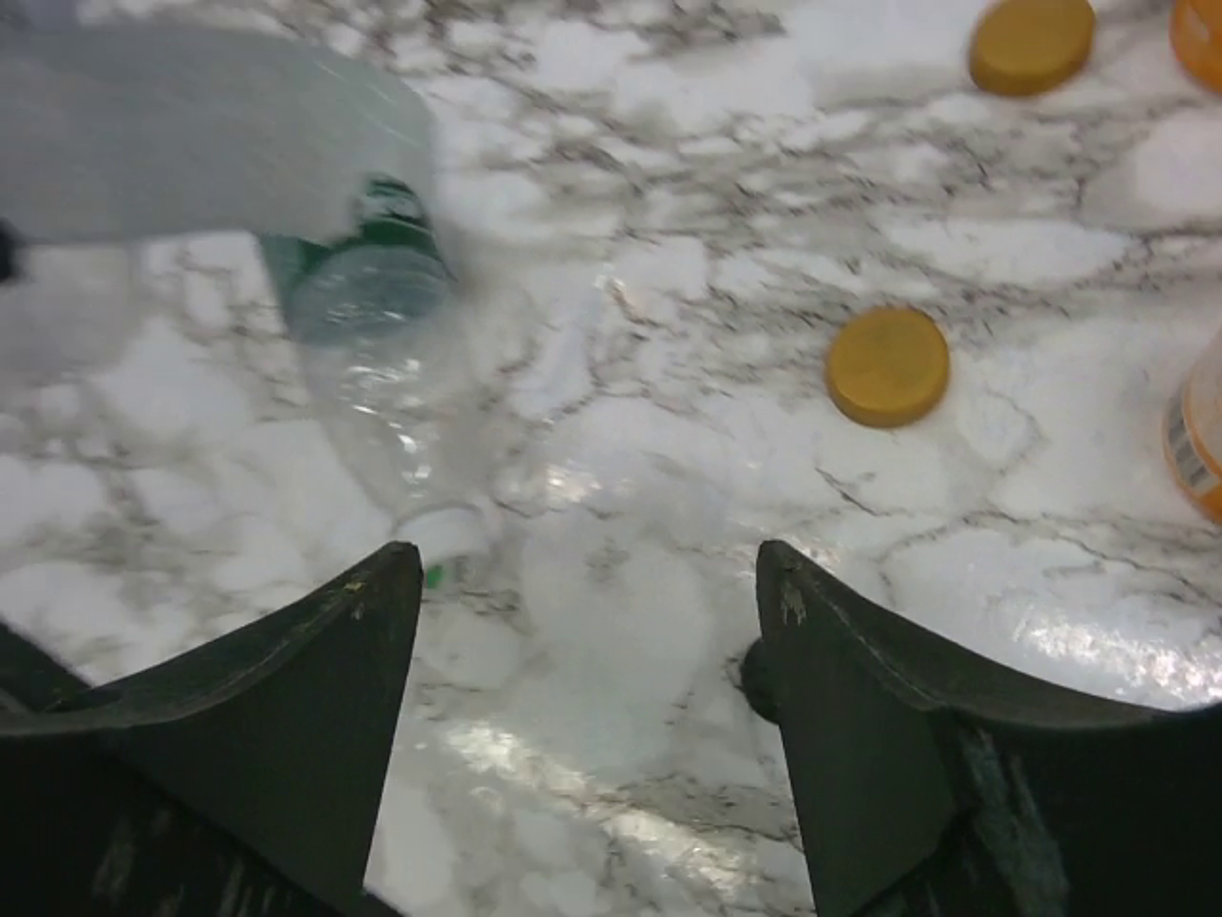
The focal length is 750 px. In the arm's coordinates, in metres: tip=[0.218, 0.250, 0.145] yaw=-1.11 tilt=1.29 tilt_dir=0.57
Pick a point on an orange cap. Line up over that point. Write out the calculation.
Orange cap: pixel (888, 365)
Going straight down, the gripper lands at: (727, 645)
Gap right in the picture: about 0.064 m
Gap up in the picture: about 0.083 m
Picture right, in the arm's axes = (cos(yaw), sin(yaw)) = (cos(-1.11), sin(-1.11)) = (0.445, -0.896)
Picture up, in the arm's axes = (-sin(yaw), cos(yaw)) = (0.896, 0.445)
Move = gap right * picture right + gap up * picture up = 0.064 * (0.445, -0.896) + 0.083 * (0.896, 0.445) = (0.103, -0.020) m
New position = tip + move = (0.218, 0.250) + (0.103, -0.020) = (0.321, 0.230) m
Distance to move = sqrt(0.103^2 + (-0.020)^2) = 0.105 m
Lined up before the move (within 0.02 m)? 0.105 >= 0.02, so no
